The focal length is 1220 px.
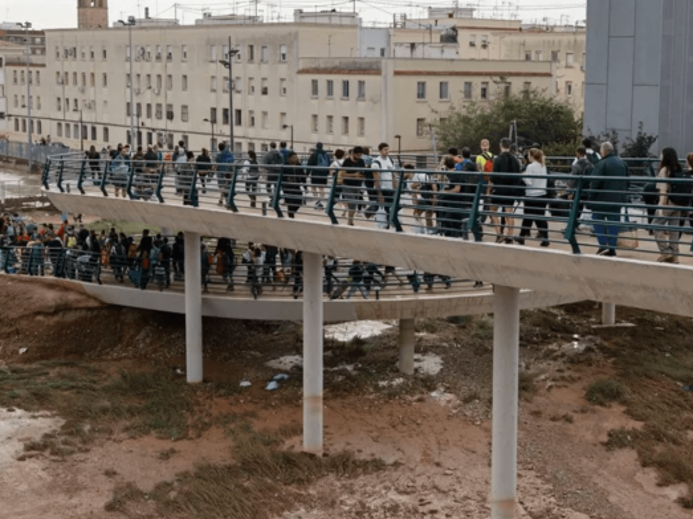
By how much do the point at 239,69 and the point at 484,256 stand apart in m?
52.8

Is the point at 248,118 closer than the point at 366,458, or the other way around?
the point at 366,458

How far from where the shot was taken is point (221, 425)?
25.7 metres

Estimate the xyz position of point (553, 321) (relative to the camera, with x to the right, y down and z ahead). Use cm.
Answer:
(579, 173, 3417)

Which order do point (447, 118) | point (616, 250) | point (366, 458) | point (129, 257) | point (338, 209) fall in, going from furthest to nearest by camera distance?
1. point (447, 118)
2. point (129, 257)
3. point (366, 458)
4. point (338, 209)
5. point (616, 250)

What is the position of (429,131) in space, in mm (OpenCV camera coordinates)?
(4149, -6355, 60529)

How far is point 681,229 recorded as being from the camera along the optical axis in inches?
527

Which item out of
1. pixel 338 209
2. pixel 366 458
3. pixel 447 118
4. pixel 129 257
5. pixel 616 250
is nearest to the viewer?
pixel 616 250

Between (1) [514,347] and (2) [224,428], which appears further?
(2) [224,428]

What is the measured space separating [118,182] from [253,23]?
45.8 metres

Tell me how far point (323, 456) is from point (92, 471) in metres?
4.49

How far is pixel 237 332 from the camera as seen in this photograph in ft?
105

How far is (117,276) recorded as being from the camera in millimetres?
30509

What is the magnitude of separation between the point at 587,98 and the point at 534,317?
716 cm

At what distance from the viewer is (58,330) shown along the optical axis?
31181mm

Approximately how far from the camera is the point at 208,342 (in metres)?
31.1

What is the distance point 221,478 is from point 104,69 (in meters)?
60.7

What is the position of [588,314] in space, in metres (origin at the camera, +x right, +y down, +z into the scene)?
(7.03, 1.59, 35.36)

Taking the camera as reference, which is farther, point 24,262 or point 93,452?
point 24,262

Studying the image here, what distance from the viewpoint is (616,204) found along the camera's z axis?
14.4 meters

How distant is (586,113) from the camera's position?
36453mm

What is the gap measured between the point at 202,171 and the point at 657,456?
34.7ft

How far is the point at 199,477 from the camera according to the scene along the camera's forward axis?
75.7ft
